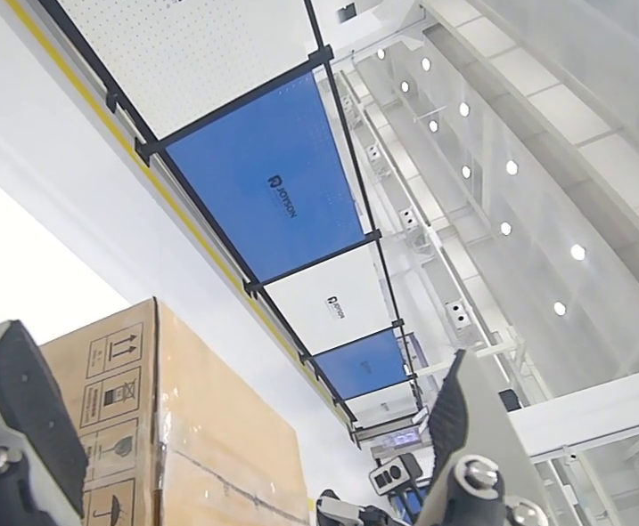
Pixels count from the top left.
Question: Which is nearer to us in this shot, the surface at column 262, row 233 or the surface at column 187, row 521?
Answer: the surface at column 187, row 521

Question: Checking: how far is the surface at column 232, row 253 from my camera right now? I need it in metres.
Answer: 3.09 m

Question: What depth would a depth sensor at the camera report for the surface at column 637, row 228? I need it in metres.
Answer: 5.36 m

Question: Would you say the surface at column 368, row 525 sits under 0.22 m away from the camera?
Answer: no

Question: What's the distance to the surface at column 140, row 287 from the camera position? I need it in metres.
Answer: 1.85 m

